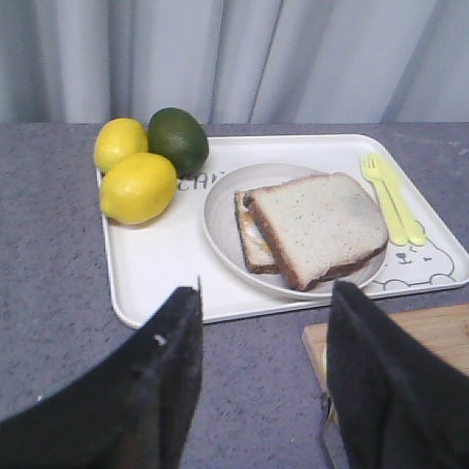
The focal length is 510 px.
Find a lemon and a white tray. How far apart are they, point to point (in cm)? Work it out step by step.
Lemon: pixel (139, 187), depth ≈ 48.4 cm
White tray: pixel (160, 256), depth ≈ 49.2 cm
Difference in the image plane ≈ 6.9 cm
Depth difference = 49.2 - 48.4 = 0.8 cm
Total distance = √(difference in the image plane² + depth difference²) = √(6.9² + 0.8²) = 6.9 cm
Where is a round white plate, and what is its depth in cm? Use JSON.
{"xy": [219, 223], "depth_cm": 54.3}
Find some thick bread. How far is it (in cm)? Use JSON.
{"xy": [258, 261], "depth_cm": 48.3}
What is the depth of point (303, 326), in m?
0.462
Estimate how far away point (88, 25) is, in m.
0.555
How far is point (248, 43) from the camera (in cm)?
62.8
